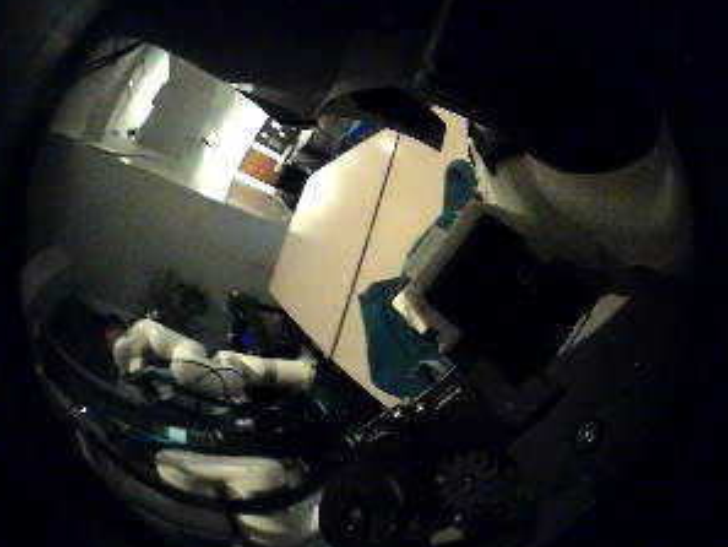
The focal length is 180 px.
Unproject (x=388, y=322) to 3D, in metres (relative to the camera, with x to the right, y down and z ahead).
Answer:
(0.048, 0.096, 0.356)

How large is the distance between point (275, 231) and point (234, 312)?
124.4 cm

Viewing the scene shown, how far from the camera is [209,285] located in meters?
1.75

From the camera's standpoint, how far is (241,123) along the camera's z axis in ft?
10.48

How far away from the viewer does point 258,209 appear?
404.7cm

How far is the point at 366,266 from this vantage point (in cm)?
48.4

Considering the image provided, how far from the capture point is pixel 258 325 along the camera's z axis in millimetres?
947

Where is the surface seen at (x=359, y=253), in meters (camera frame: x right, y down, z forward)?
(-0.014, -0.055, 0.522)

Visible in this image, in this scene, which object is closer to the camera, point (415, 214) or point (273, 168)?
point (415, 214)

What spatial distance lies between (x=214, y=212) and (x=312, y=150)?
4.420ft

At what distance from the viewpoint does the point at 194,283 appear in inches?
64.69

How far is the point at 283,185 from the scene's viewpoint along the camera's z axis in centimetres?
232.3

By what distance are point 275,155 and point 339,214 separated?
5147 mm

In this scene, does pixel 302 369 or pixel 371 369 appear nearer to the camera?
pixel 371 369

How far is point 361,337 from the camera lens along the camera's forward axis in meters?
0.42

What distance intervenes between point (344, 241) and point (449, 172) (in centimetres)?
37.6

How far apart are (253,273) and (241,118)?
4.41 m

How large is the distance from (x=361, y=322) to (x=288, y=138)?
576.3 cm

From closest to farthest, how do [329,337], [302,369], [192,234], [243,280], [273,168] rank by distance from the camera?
1. [329,337]
2. [302,369]
3. [192,234]
4. [243,280]
5. [273,168]

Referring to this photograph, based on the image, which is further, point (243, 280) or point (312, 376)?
point (243, 280)

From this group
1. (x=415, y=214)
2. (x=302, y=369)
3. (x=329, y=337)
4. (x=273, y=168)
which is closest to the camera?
(x=415, y=214)

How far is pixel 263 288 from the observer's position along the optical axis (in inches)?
84.17

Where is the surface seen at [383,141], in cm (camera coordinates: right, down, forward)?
(7.9, -50.9, 61.2)
